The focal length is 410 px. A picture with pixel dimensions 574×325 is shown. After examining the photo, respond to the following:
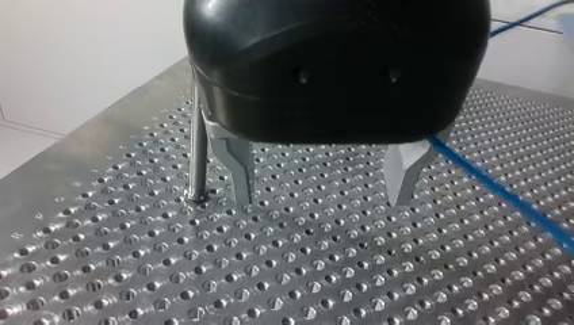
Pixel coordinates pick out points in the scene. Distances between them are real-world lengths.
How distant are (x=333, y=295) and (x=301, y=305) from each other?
0.023m

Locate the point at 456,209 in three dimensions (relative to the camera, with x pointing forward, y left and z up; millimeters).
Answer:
(353, -141, -29)

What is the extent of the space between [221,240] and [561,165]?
0.393 meters

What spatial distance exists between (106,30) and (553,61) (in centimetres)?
125.1

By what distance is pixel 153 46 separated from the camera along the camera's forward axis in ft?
4.111

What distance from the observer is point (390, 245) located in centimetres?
30.1

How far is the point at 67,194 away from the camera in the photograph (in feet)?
0.958

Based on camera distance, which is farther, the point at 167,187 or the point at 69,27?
the point at 69,27

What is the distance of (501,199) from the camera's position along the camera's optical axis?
1.235 ft

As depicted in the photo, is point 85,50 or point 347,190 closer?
point 347,190

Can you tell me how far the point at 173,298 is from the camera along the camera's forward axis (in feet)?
0.766

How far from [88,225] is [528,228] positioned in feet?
1.117

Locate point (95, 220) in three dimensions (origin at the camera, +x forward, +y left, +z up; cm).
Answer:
(27.9, 13.3, -3.0)

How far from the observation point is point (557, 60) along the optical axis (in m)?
1.038

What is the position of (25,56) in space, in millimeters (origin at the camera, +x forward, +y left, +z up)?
(1362, 883, 395)

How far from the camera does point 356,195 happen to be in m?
0.347

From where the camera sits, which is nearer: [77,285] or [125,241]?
[77,285]

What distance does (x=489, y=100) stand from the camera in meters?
0.601

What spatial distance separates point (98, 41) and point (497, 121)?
3.913 feet

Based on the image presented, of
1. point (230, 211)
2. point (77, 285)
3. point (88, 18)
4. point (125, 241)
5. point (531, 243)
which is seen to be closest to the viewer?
point (77, 285)

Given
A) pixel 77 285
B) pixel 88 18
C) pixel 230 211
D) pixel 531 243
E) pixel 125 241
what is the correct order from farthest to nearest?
pixel 88 18 → pixel 531 243 → pixel 230 211 → pixel 125 241 → pixel 77 285

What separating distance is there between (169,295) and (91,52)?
4.242ft

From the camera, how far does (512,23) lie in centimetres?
101.9
